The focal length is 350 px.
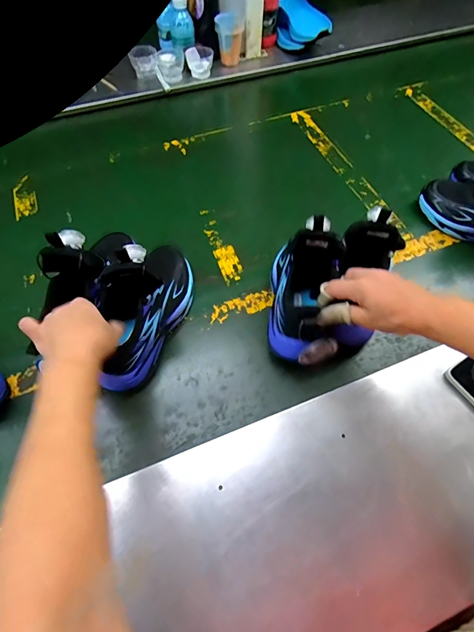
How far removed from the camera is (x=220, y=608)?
1.119ft

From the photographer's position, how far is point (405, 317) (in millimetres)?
355

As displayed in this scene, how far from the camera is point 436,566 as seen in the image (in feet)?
1.216

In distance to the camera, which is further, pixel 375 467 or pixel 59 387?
pixel 375 467

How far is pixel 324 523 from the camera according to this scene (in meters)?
0.378

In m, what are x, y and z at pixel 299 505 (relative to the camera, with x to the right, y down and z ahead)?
(0.068, 0.205, 0.381)

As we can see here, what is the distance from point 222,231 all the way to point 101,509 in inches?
18.70

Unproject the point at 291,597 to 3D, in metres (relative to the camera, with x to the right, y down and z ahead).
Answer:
(0.053, 0.277, 0.346)

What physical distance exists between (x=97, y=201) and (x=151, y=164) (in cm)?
14.2

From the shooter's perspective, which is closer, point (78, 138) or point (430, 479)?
point (430, 479)

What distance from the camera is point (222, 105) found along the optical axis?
0.945m

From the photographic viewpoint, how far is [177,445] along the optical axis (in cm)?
43.4

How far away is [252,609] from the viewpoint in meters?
0.341

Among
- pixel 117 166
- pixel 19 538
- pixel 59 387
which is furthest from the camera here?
pixel 117 166

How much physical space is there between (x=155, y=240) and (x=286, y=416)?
0.367m

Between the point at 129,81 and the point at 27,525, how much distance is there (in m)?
0.955

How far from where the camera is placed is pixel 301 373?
491 millimetres

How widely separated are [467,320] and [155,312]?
34.3cm

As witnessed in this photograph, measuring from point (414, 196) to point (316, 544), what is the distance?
0.597m

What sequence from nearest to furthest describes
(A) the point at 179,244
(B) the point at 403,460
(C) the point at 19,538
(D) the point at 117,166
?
(C) the point at 19,538
(B) the point at 403,460
(A) the point at 179,244
(D) the point at 117,166

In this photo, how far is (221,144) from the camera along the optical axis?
0.757m

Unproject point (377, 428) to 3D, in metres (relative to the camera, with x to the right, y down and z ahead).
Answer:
(0.172, 0.137, 0.430)
